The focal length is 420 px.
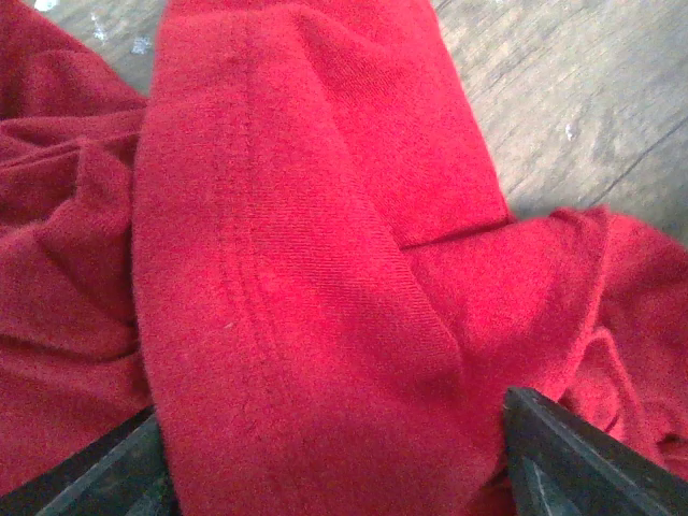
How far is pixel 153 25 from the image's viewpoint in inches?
6.80

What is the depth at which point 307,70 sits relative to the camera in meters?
0.10

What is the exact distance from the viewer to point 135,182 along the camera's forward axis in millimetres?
88

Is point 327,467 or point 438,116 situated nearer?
point 327,467

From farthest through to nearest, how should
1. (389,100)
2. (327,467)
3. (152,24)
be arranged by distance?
(152,24)
(389,100)
(327,467)

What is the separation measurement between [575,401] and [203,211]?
0.11 meters

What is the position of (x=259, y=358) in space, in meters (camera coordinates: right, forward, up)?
(-0.016, 0.077, -0.018)

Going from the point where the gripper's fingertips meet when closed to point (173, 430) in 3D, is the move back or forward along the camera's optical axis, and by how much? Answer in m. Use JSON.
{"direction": "back", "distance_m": 0.023}

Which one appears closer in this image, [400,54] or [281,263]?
[281,263]

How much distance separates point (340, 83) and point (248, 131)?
0.03 metres

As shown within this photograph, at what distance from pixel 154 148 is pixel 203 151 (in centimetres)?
1.1

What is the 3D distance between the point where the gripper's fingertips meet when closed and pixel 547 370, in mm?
50

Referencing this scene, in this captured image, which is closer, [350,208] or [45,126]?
[350,208]

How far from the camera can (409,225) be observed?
126 millimetres

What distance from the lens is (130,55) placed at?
0.560ft

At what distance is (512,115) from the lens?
174mm

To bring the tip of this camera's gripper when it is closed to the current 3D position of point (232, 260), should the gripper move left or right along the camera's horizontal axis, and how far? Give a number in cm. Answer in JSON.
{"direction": "left", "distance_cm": 2.3}

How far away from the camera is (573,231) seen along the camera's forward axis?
0.444 ft

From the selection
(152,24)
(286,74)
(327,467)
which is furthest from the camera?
(152,24)

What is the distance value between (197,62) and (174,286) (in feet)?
0.18

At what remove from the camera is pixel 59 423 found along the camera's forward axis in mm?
94

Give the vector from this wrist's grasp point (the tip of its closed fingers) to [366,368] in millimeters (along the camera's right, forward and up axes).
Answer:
(3, -11, 13)

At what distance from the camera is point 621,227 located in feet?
0.50

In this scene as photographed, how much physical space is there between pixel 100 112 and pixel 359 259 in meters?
0.11

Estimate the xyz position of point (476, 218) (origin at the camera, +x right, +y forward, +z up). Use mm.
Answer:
(42, 137, 14)

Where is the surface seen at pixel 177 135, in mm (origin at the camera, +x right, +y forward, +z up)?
(-36, 89, 27)

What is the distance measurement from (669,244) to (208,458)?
0.564ft
